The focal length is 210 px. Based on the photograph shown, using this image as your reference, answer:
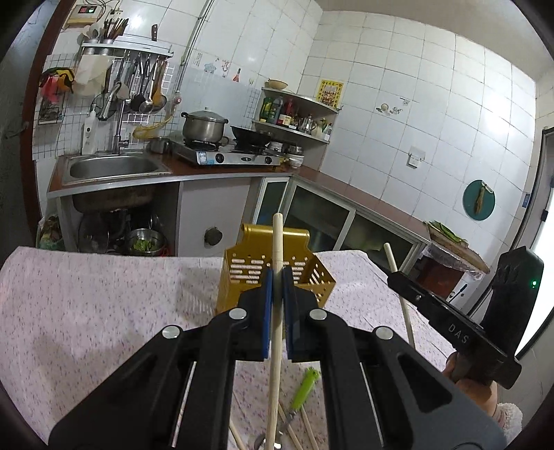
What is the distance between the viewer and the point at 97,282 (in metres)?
0.274

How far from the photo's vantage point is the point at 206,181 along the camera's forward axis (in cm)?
106.3

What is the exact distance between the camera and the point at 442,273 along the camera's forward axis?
45.73 inches

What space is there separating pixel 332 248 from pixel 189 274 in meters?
1.267

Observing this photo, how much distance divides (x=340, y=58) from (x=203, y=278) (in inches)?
90.60

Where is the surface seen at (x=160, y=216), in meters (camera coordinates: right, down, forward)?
(-0.664, -0.025, 1.097)

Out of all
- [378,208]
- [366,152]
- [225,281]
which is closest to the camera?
[225,281]

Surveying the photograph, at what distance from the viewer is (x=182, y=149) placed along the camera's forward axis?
1.045 meters

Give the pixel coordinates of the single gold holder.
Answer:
(242, 277)

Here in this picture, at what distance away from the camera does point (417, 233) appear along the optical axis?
1156 millimetres

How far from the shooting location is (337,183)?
5.840 ft

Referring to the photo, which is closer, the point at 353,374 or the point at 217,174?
the point at 353,374

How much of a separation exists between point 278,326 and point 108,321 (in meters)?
0.301

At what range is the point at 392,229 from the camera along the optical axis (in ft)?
3.999

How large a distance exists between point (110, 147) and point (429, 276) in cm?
229.5

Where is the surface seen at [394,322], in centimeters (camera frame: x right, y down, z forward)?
(27.5, 23.8, 40.4)

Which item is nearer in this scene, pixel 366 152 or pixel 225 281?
pixel 225 281

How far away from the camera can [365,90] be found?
1.610 meters
